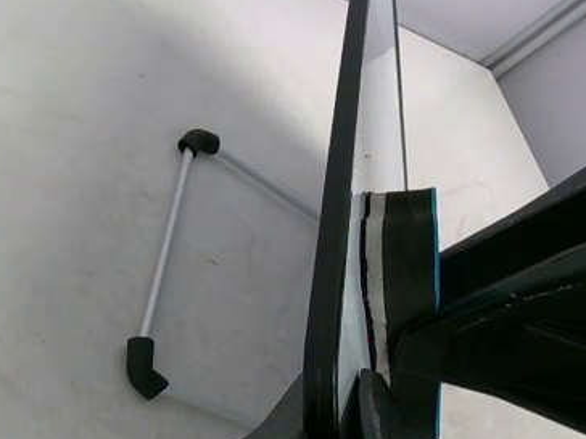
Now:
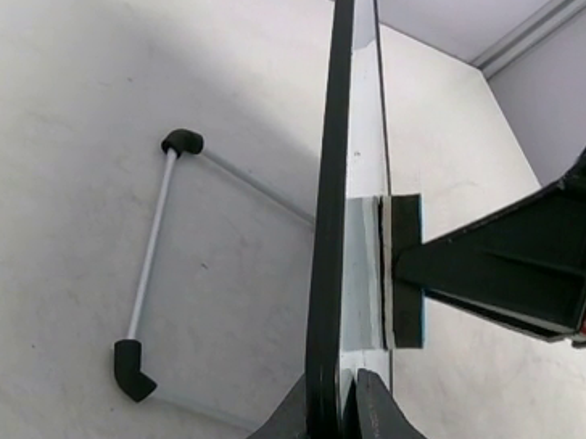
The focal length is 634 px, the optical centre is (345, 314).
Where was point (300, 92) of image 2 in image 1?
[311, 90]
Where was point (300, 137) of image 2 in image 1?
[309, 134]
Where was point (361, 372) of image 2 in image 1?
moved
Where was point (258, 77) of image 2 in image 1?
[269, 75]
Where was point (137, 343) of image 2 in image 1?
[150, 340]
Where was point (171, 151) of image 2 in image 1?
[187, 151]
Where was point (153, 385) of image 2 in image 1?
[165, 382]
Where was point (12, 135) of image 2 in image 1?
[25, 130]
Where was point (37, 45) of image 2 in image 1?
[51, 40]
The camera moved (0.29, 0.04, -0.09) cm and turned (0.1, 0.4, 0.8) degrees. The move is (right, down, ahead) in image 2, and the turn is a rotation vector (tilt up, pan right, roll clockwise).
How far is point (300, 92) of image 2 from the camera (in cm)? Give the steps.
In image 1: (311, 90)
Lens distortion: small
Corrected for the turn = (311, 90) rotated by (-0.1, -0.4, -0.8) degrees = (303, 92)
Parallax in x = 303 - 300 = 3 px, too small to triangulate
Estimated depth ≈ 46.6 cm
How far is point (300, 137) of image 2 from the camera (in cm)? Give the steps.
In image 1: (309, 134)
Lens distortion: small
Corrected for the turn = (309, 134) rotated by (-0.1, -0.4, -0.8) degrees = (302, 136)
Parallax in x = 302 - 300 = 2 px, too small to triangulate
Estimated depth ≈ 43.7 cm
